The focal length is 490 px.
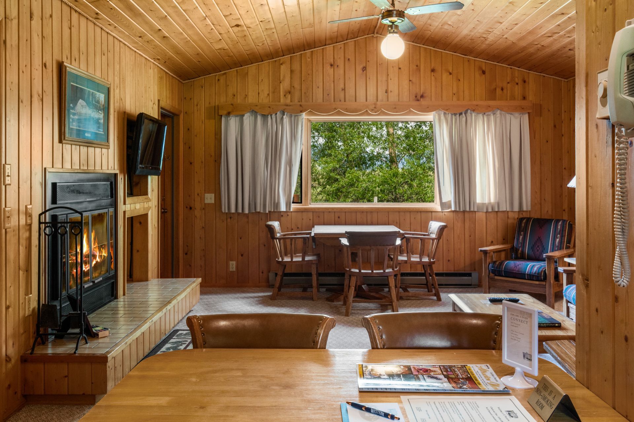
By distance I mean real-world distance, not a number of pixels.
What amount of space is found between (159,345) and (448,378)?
2893mm

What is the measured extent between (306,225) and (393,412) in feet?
15.7

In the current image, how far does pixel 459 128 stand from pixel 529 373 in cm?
476

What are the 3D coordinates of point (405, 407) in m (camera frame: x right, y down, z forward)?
(0.20, 0.45, 1.13)

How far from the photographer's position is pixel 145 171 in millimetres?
4469

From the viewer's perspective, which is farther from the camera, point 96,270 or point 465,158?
point 465,158

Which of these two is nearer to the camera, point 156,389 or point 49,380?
point 156,389

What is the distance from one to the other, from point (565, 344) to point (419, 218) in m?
3.42

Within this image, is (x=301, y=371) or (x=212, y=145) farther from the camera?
(x=212, y=145)

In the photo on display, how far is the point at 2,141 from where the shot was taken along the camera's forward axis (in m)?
2.56

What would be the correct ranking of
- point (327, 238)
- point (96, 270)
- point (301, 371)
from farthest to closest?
point (327, 238) > point (96, 270) > point (301, 371)

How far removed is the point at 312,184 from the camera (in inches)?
235

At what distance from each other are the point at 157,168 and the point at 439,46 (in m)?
3.45

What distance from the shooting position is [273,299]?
5145 millimetres

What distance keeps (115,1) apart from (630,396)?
358 centimetres

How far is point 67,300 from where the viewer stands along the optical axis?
3191 millimetres

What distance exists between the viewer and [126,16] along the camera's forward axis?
3.66 m

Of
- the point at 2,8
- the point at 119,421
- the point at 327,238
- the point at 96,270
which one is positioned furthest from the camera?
the point at 327,238

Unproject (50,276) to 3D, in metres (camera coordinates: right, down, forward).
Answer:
(-1.65, 0.40, 3.04)

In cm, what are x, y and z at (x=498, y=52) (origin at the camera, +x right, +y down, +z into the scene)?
(200, -175, 541)

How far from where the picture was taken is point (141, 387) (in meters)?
1.25

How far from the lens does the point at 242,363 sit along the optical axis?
1.41 metres

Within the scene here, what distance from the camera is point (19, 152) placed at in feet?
8.93
